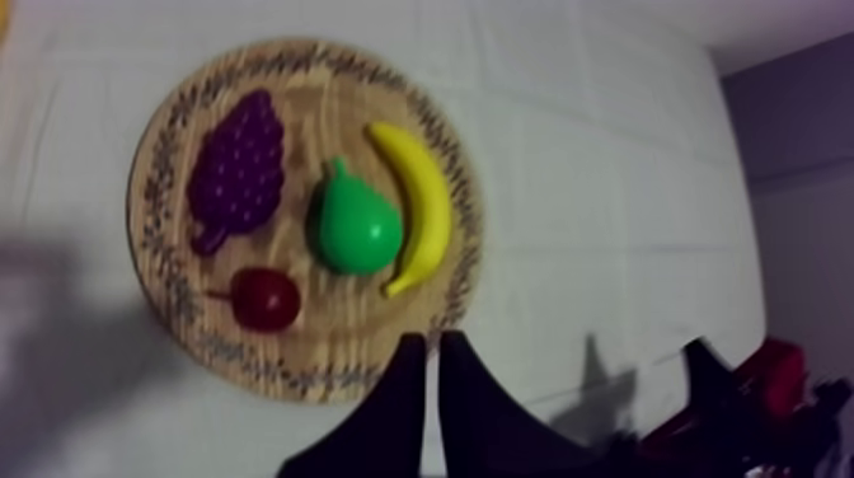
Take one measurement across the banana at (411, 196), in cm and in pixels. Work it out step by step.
Real size ≈ 13.6 cm
Opposite edges: (405, 132), (421, 281)
Size in the image = √((421 - 405)² + (281 - 132)²) = 150 px
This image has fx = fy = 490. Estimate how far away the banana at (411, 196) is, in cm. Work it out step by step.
Distance from the camera = focal length · real size / size in the image = 490 · 13.6 / 150 = 44.4 cm
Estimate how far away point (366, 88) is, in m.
0.457
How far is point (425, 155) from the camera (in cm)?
44.2
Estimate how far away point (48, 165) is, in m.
0.303
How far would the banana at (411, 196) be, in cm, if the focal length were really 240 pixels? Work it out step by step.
Distance from the camera = focal length · real size / size in the image = 240 · 13.6 / 150 = 21.8 cm
